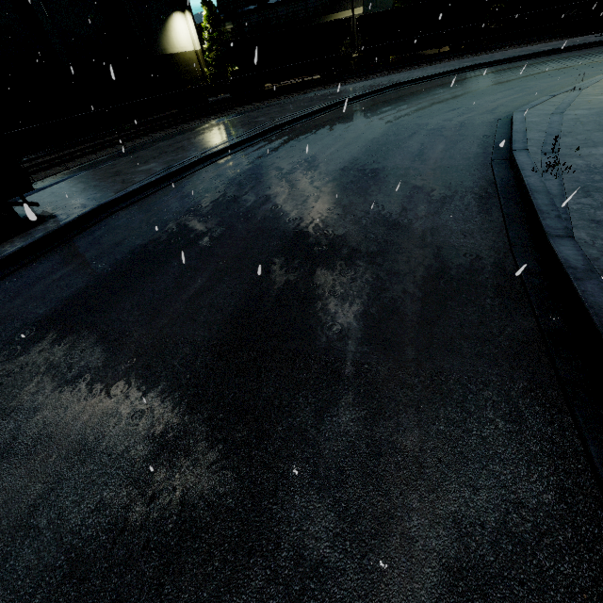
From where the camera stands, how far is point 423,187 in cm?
727

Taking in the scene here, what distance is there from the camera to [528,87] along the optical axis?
556 inches

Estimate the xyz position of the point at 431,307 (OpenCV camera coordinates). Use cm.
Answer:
(181, 8, 417)

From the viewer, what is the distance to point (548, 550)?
7.06 feet

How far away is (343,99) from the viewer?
18453mm

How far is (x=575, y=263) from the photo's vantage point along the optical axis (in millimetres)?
3973

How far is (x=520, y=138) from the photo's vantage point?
26.2ft

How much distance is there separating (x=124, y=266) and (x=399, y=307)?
5.83 m

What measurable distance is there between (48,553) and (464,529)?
3501 mm

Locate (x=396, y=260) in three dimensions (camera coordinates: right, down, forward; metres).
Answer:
(1.62, -0.70, 5.16)

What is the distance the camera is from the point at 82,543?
2648mm

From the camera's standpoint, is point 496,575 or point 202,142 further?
point 202,142

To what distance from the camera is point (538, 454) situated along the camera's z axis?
8.59 ft

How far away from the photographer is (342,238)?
6.02 metres

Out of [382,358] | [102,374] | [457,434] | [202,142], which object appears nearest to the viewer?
[457,434]

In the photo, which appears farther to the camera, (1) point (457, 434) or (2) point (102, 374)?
(2) point (102, 374)

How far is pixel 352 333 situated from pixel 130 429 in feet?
9.53

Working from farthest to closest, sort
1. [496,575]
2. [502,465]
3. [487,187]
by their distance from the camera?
1. [487,187]
2. [502,465]
3. [496,575]

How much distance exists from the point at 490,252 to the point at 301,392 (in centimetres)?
386

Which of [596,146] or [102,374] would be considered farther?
[596,146]

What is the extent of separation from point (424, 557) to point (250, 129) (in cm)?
1741

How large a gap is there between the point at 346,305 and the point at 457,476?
8.10 ft

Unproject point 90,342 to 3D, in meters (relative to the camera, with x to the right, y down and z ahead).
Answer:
(-3.33, 0.65, 4.77)
